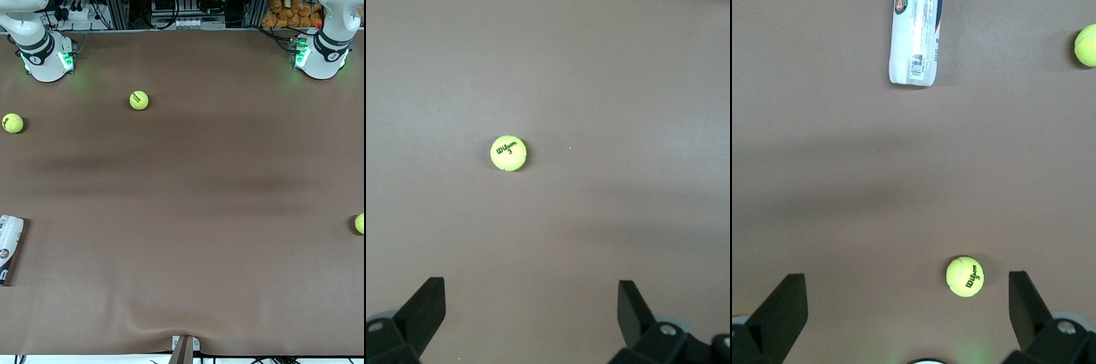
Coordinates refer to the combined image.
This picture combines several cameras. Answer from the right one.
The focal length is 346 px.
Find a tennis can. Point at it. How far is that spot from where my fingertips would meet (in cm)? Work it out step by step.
Where the fingertips would meet: pixel (908, 277), depth ≈ 16.4 cm
Tennis can: pixel (917, 11), depth ≈ 50.7 cm
Forward = object depth − fingertip depth = 50.7 − 16.4 = 34.3 cm
Right of the fingertips ≈ -0.9 cm
Down from the fingertips ≈ -26.7 cm
Straight-line distance = √(forward² + right² + down²) = √(34.3² + (-0.9)² + (-26.7)²) = 43.5 cm
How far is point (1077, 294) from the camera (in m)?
0.673
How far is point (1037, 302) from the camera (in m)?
0.122
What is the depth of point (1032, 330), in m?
0.117
